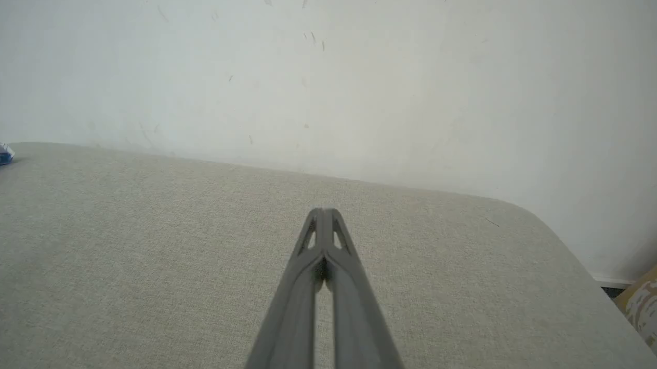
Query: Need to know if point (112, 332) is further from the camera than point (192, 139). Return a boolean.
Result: False
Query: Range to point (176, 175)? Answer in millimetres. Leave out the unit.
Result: 401
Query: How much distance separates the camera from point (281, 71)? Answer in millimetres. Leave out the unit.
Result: 478
